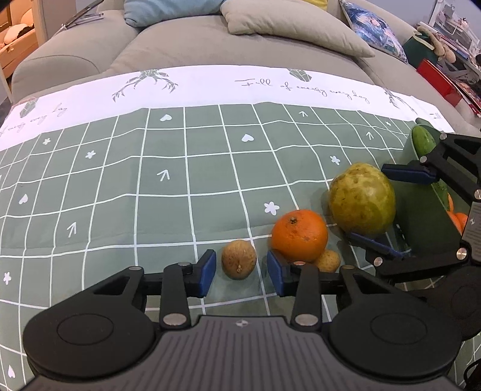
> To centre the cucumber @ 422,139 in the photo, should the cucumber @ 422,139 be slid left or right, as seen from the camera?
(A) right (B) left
(B) left
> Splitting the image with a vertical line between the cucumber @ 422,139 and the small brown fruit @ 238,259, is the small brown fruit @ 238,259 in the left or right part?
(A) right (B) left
(B) left
